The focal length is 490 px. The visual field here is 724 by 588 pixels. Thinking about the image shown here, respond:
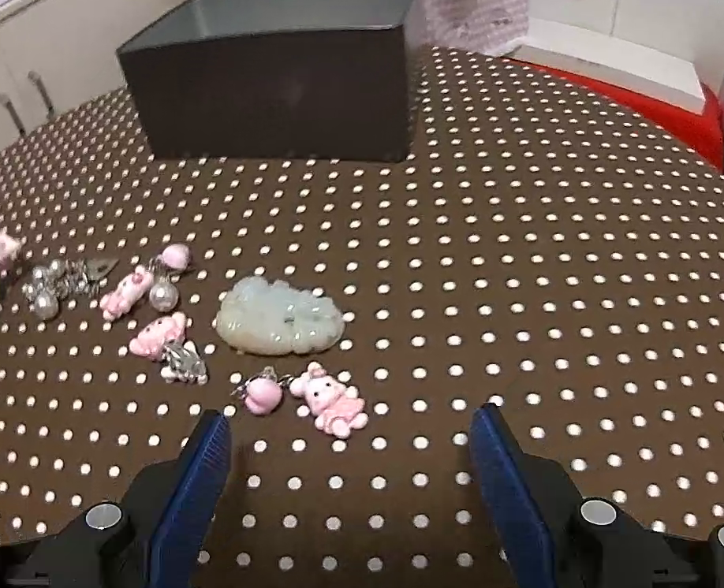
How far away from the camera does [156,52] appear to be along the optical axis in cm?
19.5

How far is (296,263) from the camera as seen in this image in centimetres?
18.8

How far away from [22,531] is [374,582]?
0.116 metres

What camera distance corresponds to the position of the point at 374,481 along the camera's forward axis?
131mm

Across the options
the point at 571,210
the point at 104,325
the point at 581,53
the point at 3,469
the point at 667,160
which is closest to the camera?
the point at 3,469

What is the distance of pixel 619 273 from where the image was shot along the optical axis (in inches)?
6.84

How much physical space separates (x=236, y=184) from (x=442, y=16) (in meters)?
0.916

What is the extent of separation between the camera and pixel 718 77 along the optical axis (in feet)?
3.494

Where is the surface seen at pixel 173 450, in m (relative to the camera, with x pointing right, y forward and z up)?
(-0.058, 0.139, -0.049)

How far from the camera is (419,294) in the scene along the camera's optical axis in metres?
0.174

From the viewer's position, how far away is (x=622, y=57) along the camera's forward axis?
1055 millimetres

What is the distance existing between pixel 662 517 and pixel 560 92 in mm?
250

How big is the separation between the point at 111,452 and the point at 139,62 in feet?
0.584

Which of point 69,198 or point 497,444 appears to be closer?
point 497,444

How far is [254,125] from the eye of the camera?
223 mm

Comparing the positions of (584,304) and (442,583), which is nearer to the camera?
(442,583)

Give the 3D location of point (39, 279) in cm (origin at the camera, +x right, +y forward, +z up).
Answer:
(-14.5, 18.6, 0.7)
